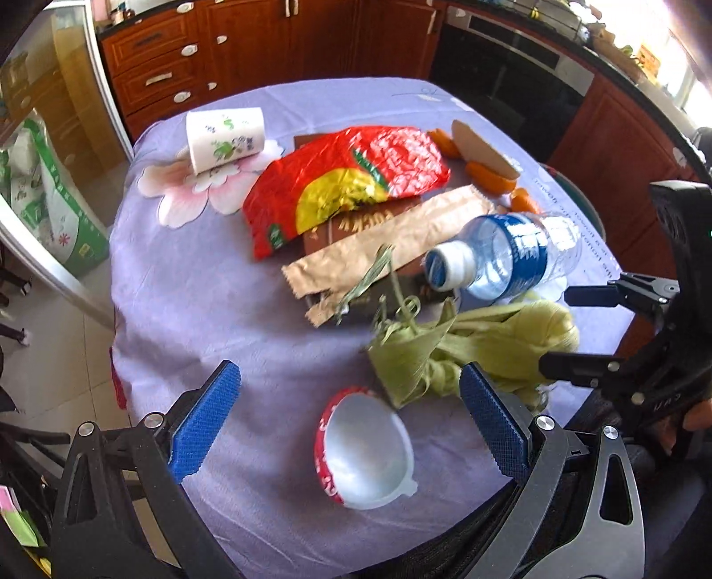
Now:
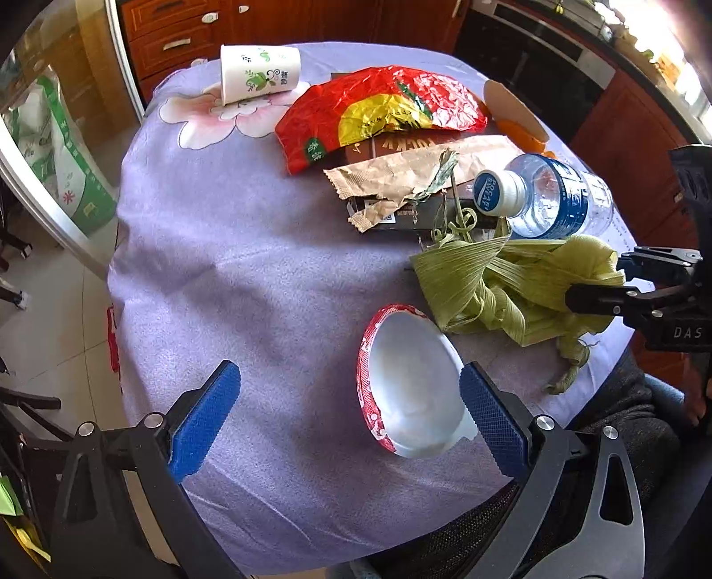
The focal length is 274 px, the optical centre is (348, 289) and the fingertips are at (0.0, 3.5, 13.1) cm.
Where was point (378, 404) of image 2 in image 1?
[331, 469]
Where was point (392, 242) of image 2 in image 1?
[347, 328]
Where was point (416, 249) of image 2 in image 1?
[369, 334]
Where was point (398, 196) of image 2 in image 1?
[349, 287]
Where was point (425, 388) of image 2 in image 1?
[376, 453]
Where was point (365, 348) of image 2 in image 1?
[322, 427]
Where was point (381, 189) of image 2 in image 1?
[334, 282]
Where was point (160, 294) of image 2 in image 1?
[160, 377]
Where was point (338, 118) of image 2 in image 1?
[296, 203]
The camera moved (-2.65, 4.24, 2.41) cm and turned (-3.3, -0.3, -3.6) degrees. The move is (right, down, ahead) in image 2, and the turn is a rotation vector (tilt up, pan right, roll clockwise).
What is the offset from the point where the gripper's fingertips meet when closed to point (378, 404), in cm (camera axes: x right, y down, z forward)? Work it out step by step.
Same point in image 1: (331, 469)
Lens distortion: too large to triangulate
Depth ≈ 11.4 cm
Right of the camera ≈ 1.3 cm
Down from the camera ≈ 5.1 cm
From the fingertips = (right, down, depth) − fingertips = (1.3, 5.1, 11.4) − (0.0, 3.5, 13.1) = (1.3, 1.6, -1.7) cm
Between the fingers? maybe
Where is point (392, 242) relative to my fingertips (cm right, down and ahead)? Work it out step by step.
Same point in image 1: (347, 328)
Lens distortion: small
Without the rotation = (347, 328) rotated by (3.3, 0.3, 3.6) degrees = (346, 312)
Disparity in y = 312 − 242 = 70 px
Pixels from centre = 312 − 289 = 23 px
Depth = (focal length × move down − pixels from centre × move ahead) / disparity = (274 × 4.24 − 23 × 2.41) / 70 = (1161.76 − 55.43) / 70 = 1106.33 / 70 = 15.8 cm
Right of the camera = (x − centre x) × depth / focal length = (392 − 348) × 15.8 / 274 = 2.5 cm
Down from the camera = (y − centre y) × depth / focal length = (242 − 289) × 15.8 / 274 = -2.7 cm
From the fingertips = (right, down, depth) − fingertips = (2.5, -2.7, 15.8) − (0.0, 3.5, 13.1) = (2.5, -6.2, 2.7) cm
Between the fingers? no
